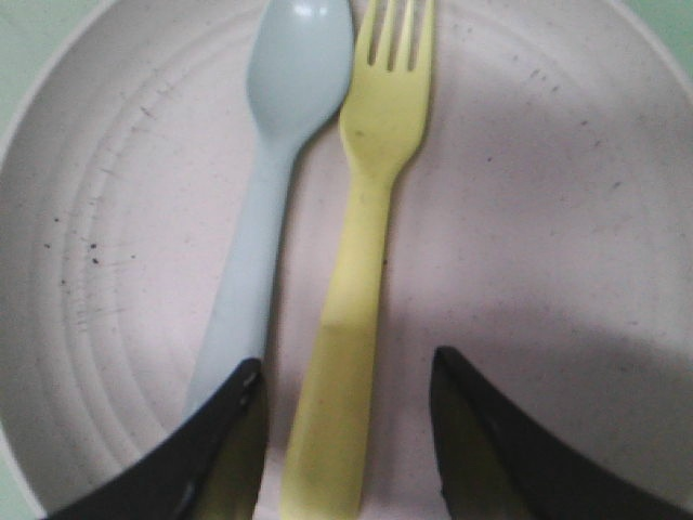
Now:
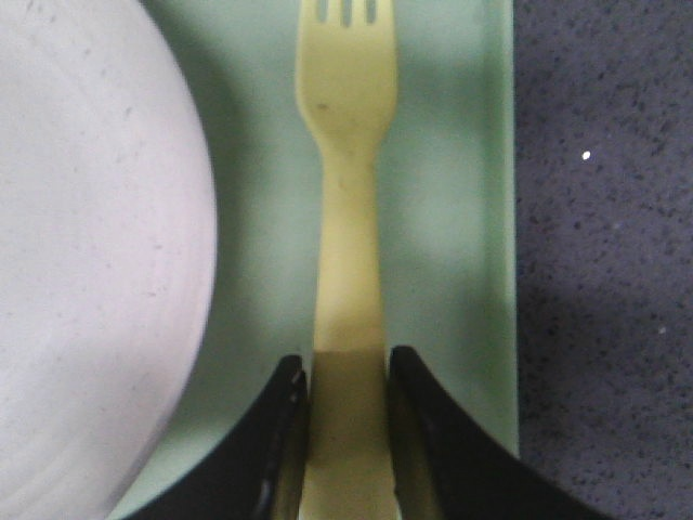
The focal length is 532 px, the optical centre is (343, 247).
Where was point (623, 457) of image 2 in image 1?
out of view
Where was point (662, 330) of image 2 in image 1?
out of view
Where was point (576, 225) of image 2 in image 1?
out of view
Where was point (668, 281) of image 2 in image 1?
out of view
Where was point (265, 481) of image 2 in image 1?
on the gripper
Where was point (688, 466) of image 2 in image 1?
out of view
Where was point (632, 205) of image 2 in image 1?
out of view
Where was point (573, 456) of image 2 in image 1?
out of view
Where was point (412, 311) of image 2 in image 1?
out of view
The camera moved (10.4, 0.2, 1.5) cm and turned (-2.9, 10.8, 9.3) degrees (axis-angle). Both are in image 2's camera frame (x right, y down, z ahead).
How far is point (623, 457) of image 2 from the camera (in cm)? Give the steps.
Match in image 1: out of view, so can't triangulate
Depth by eye ≈ 16.7 cm
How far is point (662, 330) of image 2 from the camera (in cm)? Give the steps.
Match in image 1: out of view, so can't triangulate
Depth by eye ≈ 17.3 cm
